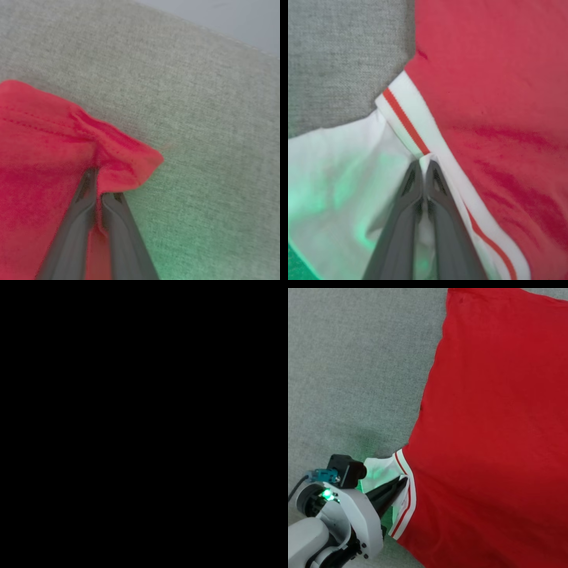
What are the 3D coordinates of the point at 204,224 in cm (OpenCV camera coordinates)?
(3.5, 4.8, 11.9)

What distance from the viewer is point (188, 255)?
0.112 m

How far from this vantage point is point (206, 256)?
11.5cm

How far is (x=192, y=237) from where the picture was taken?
4.54 inches

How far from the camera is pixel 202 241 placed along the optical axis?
0.116 meters

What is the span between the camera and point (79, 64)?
0.115 meters

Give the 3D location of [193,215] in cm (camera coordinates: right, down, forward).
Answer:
(3.0, 4.3, 11.9)

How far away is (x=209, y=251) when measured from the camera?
11.5 centimetres

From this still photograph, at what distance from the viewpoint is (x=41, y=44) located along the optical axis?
0.110m

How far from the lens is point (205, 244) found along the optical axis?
11.6 centimetres

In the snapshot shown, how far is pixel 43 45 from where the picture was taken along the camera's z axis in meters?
0.110
